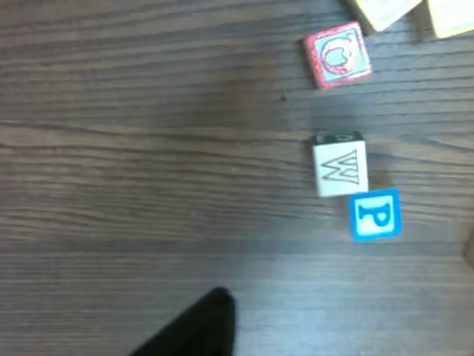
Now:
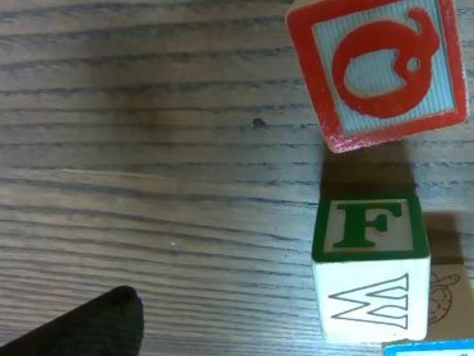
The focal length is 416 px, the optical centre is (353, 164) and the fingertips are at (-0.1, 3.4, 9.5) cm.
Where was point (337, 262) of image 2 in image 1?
[324, 144]
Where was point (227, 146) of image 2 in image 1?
[266, 111]
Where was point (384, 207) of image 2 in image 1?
[344, 133]
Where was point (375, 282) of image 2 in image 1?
[341, 155]
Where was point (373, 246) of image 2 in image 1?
[340, 141]
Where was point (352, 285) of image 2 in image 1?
[331, 157]
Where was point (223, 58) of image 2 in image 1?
[267, 67]
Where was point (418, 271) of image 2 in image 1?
[360, 147]
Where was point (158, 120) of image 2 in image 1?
[235, 99]
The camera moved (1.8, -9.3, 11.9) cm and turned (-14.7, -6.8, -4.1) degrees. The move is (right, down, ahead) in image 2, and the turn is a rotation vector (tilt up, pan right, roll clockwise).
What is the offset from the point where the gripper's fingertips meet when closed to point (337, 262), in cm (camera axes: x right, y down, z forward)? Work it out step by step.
Match in image 1: (324, 144)
Lens distortion: small
With the camera's turn undone = (324, 144) rotated by (14.7, 6.8, 4.1) degrees = (379, 33)
Parallax in y = 33 - 262 = -229 px
Pixels from centre = 33 - 164 = -131 px
Depth = (focal length * move down - pixels from centre * move ahead) / parallax = (416 * (-9.3) - (-131) * 11.9) / (-229) = (-3868.8 - (-1558.9)) / (-229) = -2309.9 / (-229) = 10.1 cm
Right of the camera = (x - centre x) * depth / focal length = (337 - 353) * 10.1 / 416 = -0.4 cm
Down from the camera = (y - centre y) * depth / focal length = (262 - 164) * 10.1 / 416 = 2.4 cm
Offset = (right, down, depth) - fingertips = (-0.4, 2.4, 10.1) - (-0.1, 3.4, 9.5) = (-0.3, -1.0, 0.6) cm
If I closed now, would that point be between the fingertips? maybe
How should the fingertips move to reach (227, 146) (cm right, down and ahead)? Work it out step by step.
Match in image 1: (266, 111)
Lens distortion: small
With the camera's turn undone = (266, 111) rotated by (14.7, 6.8, 4.1) degrees = (321, -7)
Parallax in y = -7 - 146 = -153 px
Pixels from centre = -7 - 164 = -171 px
Depth = (focal length * move down - pixels from centre * move ahead) / parallax = (416 * (-9.3) - (-171) * 11.9) / (-153) = (-3868.8 - (-2034.9)) / (-153) = -1833.9 / (-153) = 12.0 cm
Right of the camera = (x - centre x) * depth / focal length = (227 - 353) * 12.0 / 416 = -3.6 cm
Down from the camera = (y - centre y) * depth / focal length = (146 - 164) * 12.0 / 416 = -0.5 cm
Offset = (right, down, depth) - fingertips = (-3.6, -0.5, 12.0) - (-0.1, 3.4, 9.5) = (-3.5, -3.9, 2.5) cm
If I closed now, would that point be between the fingertips? no
